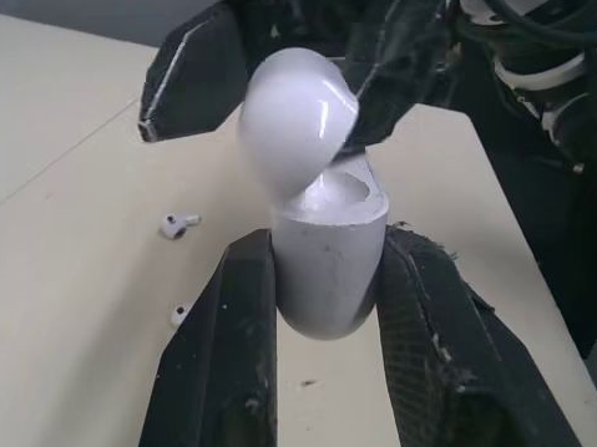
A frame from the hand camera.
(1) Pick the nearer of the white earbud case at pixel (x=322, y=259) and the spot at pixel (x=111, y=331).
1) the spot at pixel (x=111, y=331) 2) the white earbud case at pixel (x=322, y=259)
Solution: 2) the white earbud case at pixel (x=322, y=259)
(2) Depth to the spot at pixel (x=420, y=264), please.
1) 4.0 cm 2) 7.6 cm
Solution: 2) 7.6 cm
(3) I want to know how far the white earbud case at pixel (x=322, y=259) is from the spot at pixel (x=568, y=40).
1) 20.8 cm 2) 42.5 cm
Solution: 1) 20.8 cm
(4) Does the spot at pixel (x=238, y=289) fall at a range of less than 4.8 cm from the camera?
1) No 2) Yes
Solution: 1) No
